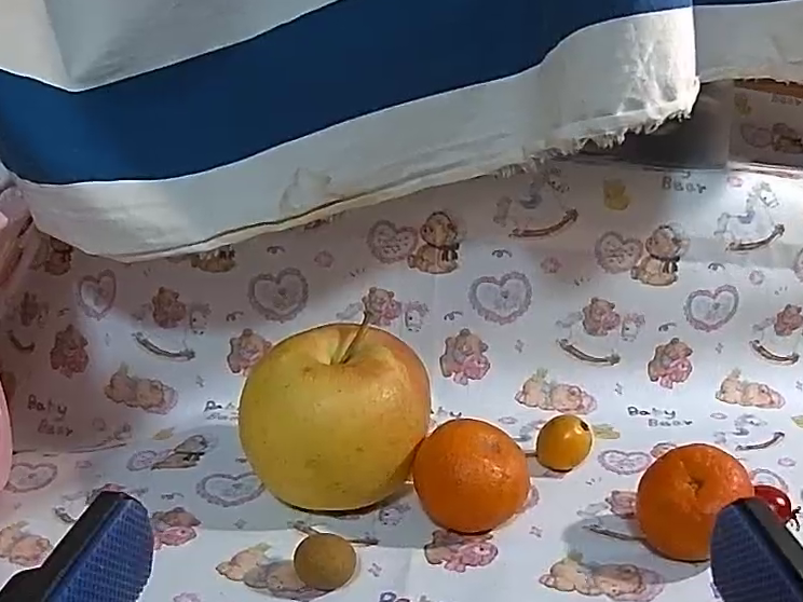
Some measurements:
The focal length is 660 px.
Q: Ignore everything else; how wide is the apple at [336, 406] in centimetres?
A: 8.3
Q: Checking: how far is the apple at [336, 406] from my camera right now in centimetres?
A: 26.4
